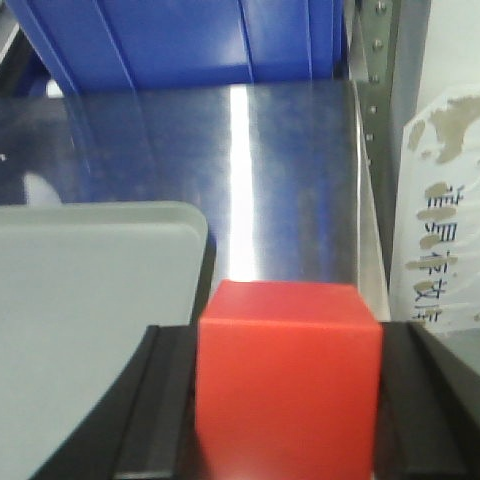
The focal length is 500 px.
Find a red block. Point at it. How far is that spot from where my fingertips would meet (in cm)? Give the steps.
Where the fingertips would meet: pixel (283, 349), depth ≈ 12.0 cm
Red block: pixel (288, 380), depth ≈ 8.6 cm
Ahead = object depth − fingertip depth = 8.6 − 12.0 = -3.4 cm
Right of the fingertips ≈ 0.1 cm
Down from the fingertips ≈ -0.3 cm
Straight-line distance = √(ahead² + right² + down²) = √((-3.4)² + 0.1² + (-0.3)²) = 3.4 cm
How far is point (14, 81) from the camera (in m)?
0.648
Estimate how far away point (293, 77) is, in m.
0.549
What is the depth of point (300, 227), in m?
0.385
